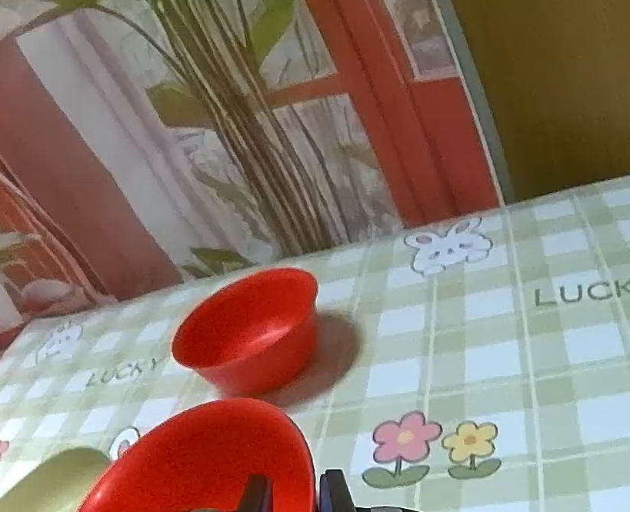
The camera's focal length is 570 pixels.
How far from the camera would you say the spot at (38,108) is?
56.6 centimeters or so.
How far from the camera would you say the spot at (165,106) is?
56.4 centimeters or so.
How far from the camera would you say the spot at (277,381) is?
39.4 centimeters or so.
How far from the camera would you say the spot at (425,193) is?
56.6 centimeters or so.
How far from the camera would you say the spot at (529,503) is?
24.7 centimeters or so.
